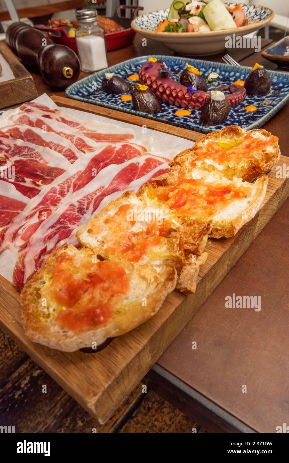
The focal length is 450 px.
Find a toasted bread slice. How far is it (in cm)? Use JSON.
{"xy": [90, 297], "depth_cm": 32.1}
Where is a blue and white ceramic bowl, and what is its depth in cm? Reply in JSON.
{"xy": [204, 37], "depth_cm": 69.1}
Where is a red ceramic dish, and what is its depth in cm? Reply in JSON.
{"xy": [109, 38], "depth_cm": 80.1}
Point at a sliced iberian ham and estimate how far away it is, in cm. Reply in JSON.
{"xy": [82, 210], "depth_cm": 42.8}
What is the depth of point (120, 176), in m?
0.46
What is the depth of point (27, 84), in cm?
63.0
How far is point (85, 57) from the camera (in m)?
0.72
